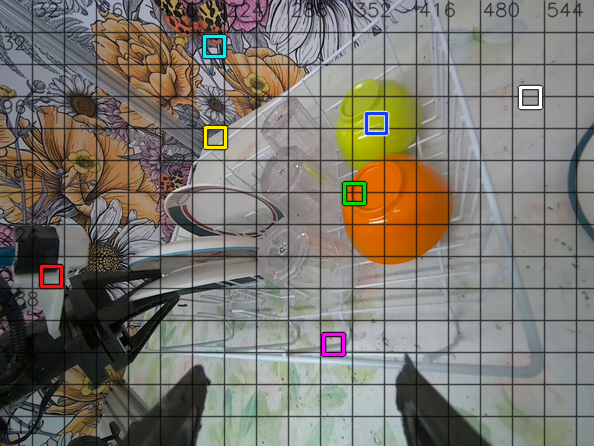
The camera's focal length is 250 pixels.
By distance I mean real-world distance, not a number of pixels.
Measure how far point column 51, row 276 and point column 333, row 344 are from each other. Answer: 28.7 cm
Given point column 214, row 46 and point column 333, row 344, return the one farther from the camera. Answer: Point column 214, row 46
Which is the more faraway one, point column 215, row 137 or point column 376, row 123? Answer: Point column 215, row 137
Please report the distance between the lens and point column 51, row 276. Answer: 21.9 cm
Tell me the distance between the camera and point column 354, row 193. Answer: 26.5 cm
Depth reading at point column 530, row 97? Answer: 26.1 cm
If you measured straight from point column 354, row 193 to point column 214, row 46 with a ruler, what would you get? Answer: 53.2 cm
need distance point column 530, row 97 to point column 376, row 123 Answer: 15.3 cm
